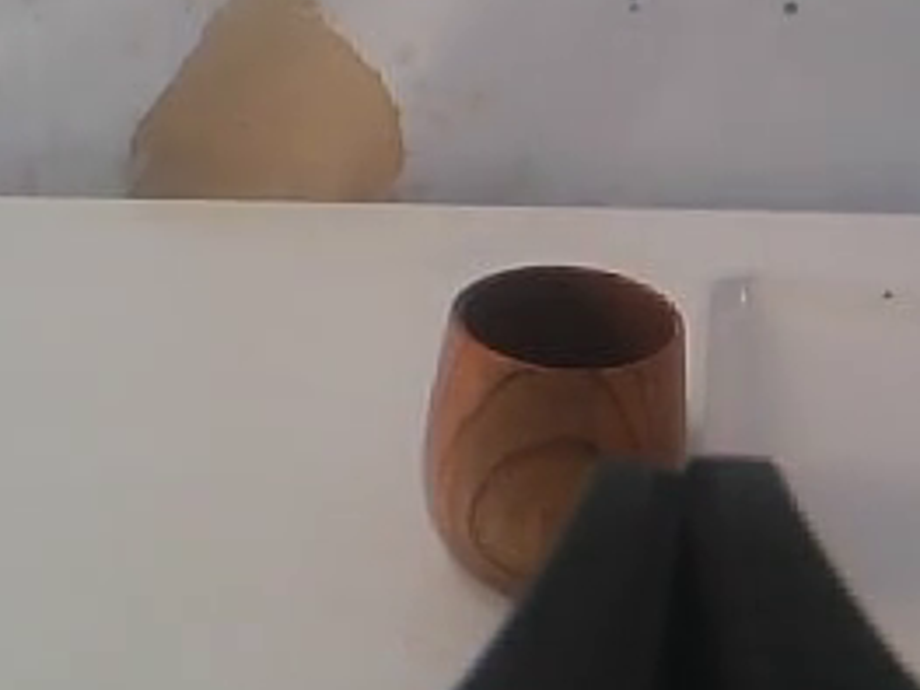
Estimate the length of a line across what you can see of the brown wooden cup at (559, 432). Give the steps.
True span ≈ 6.1 cm
Endpoints: (428, 432), (683, 432)
Apparent span = 683 - 428 = 255 px
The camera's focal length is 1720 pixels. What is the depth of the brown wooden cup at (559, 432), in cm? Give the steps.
Depth = focal length * true span / apparent span = 1720 * 6.1 / 255 = 41.1 cm
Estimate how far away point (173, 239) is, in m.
0.59
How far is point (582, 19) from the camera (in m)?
0.64
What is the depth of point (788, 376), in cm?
53.5
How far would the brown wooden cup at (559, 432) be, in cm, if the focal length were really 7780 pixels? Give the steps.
Depth = focal length * true span / apparent span = 7780 * 6.1 / 255 = 186.1 cm
